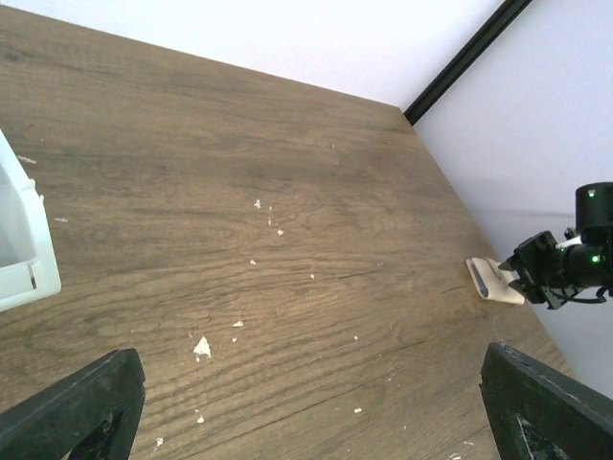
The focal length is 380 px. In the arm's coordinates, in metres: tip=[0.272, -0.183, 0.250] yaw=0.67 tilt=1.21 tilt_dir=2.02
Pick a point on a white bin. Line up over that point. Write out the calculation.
White bin: pixel (29, 265)
Spot straight below the gripper: below the picture
Offset right in the picture: about -0.108 m
Offset up in the picture: about 0.111 m
Picture right, in the arm's axes = (cos(yaw), sin(yaw)) = (cos(0.67), sin(0.67)) = (0.784, 0.621)
Picture up, in the arm's axes = (-sin(yaw), cos(yaw)) = (-0.621, 0.784)
Move = offset right * picture right + offset up * picture up = -0.108 * (0.784, 0.621) + 0.111 * (-0.621, 0.784) = (-0.154, 0.020) m
New position = tip + move = (0.272, -0.183) + (-0.154, 0.020) = (0.118, -0.163) m
Length of the move = sqrt((-0.154)^2 + 0.020^2) = 0.155 m
Lined up to begin with (within 0.02 m)? 0.155 >= 0.02, so no
